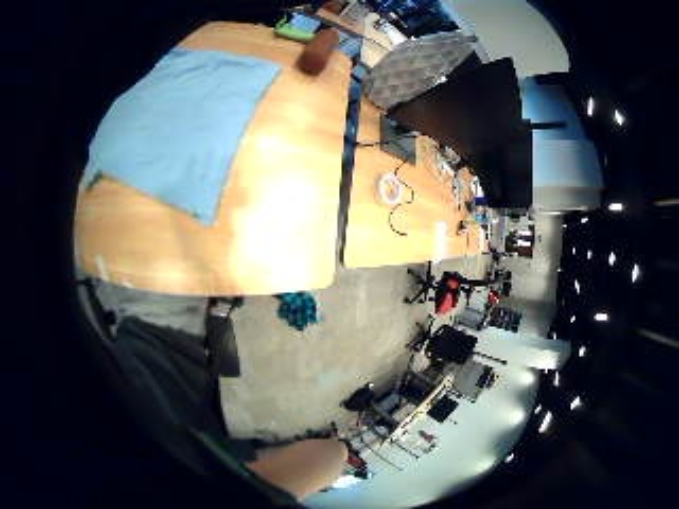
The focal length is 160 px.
For point (387, 336) versus point (419, 172), closer to the camera is point (419, 172).
Point (397, 204) lies at roughly 0.585 meters from the camera.
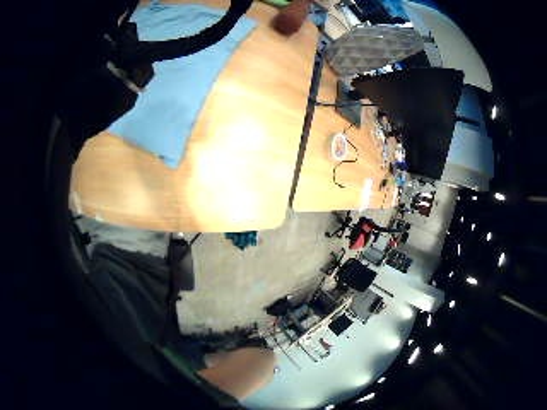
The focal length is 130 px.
For point (323, 260) versus point (188, 164), closer to the camera is point (188, 164).
Point (296, 287) lies at roughly 1.944 meters from the camera.
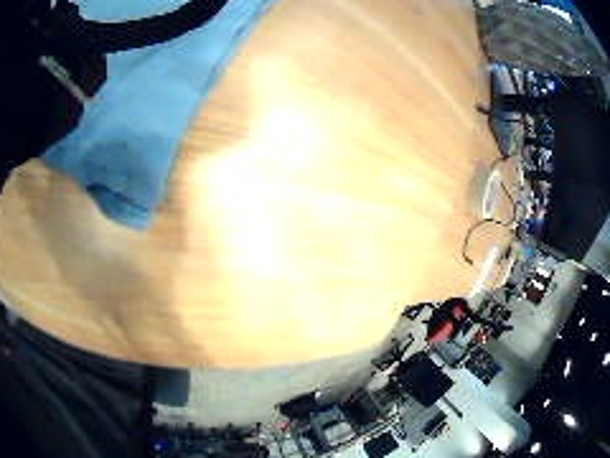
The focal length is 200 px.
Point (171, 360) lies at roughly 0.125 meters from the camera.
